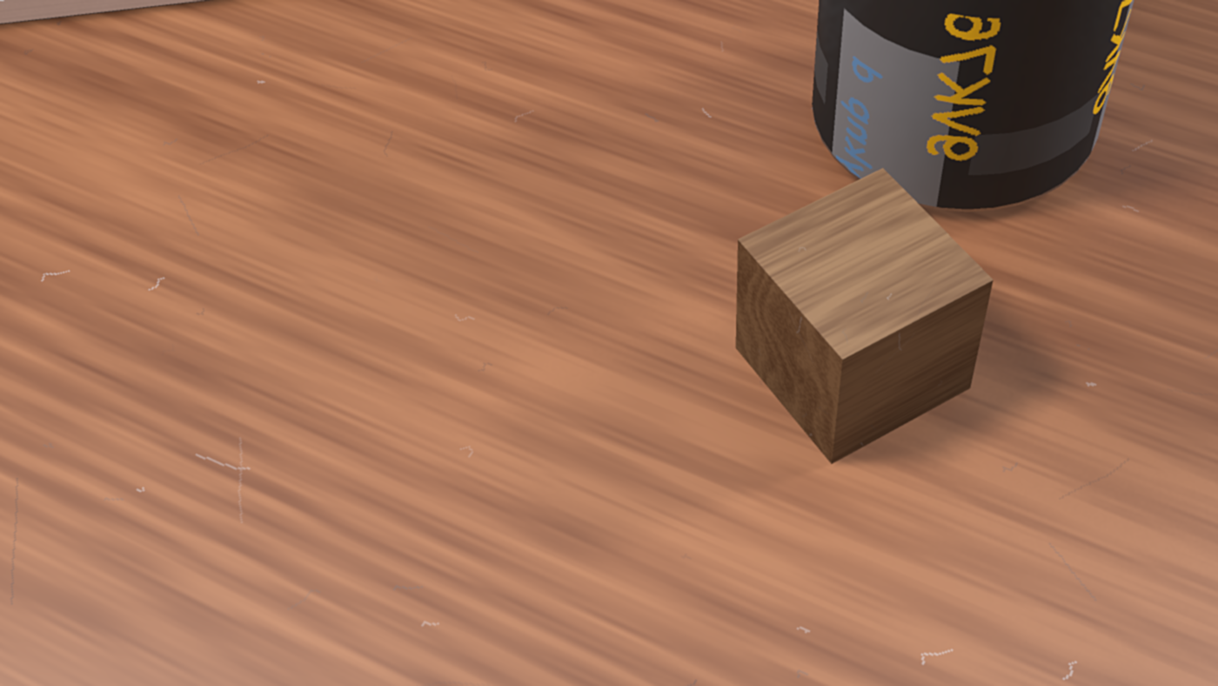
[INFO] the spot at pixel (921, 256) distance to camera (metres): 0.354
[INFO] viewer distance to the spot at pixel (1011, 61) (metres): 0.369
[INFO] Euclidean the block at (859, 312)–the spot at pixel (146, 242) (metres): 0.187
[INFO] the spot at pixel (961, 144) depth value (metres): 0.390
